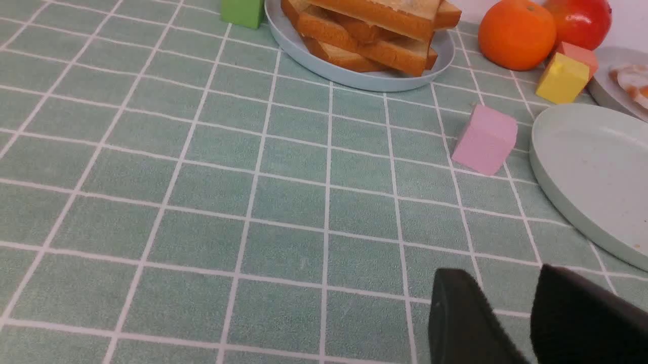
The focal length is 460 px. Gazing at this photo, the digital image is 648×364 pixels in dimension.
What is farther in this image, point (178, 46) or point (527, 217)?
point (178, 46)

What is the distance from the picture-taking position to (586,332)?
0.306ft

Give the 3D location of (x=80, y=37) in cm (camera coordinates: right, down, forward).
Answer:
(-19.0, -11.6, 35.4)

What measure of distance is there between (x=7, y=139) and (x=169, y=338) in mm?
163

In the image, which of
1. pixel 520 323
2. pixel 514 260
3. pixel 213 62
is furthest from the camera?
pixel 213 62

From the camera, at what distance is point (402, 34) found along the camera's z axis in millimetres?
366

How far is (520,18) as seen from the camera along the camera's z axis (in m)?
0.452

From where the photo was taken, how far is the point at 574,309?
9.8 cm

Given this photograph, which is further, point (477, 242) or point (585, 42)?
point (585, 42)

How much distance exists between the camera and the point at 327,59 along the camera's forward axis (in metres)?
0.387

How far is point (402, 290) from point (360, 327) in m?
0.036

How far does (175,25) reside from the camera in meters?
0.397

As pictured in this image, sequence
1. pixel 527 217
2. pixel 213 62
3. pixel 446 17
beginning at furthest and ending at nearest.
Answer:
pixel 446 17
pixel 213 62
pixel 527 217

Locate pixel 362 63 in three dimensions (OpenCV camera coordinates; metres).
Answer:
(0.031, -0.108, 0.399)

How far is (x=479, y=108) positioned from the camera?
1.139ft

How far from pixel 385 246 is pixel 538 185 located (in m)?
0.155

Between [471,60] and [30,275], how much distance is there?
42.8cm

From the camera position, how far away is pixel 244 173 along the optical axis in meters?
0.294

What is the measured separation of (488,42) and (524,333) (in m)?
0.320

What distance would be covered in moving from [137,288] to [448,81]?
13.15 inches

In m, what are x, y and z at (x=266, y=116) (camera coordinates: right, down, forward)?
(-0.045, -0.053, 0.339)

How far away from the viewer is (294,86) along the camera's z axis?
0.374 metres
